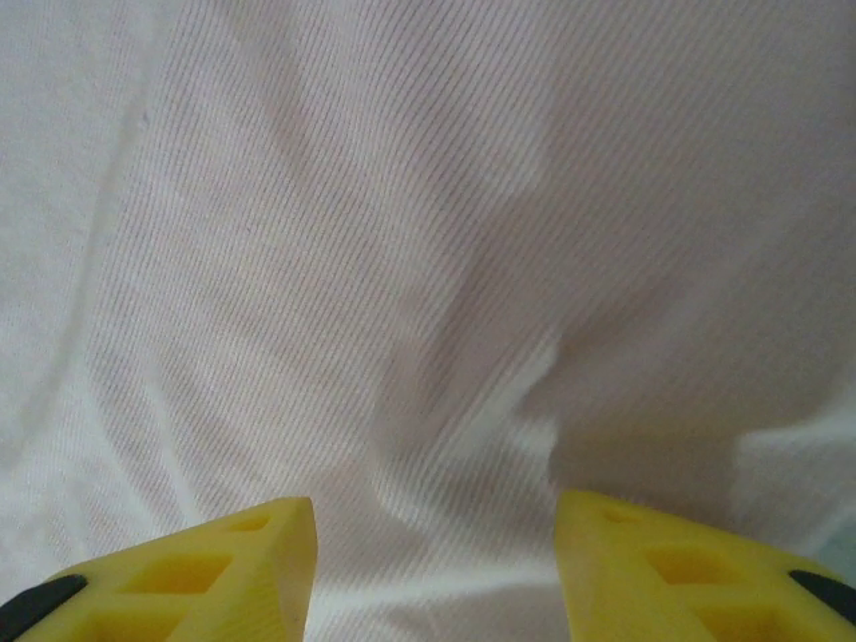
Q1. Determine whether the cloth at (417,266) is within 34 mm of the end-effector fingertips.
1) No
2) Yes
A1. 1

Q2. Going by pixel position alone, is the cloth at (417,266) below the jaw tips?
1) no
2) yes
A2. 1

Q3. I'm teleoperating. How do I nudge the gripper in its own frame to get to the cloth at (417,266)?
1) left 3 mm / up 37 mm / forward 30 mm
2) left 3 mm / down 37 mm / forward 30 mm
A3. 1

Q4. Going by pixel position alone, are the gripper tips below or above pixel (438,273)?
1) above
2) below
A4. 2

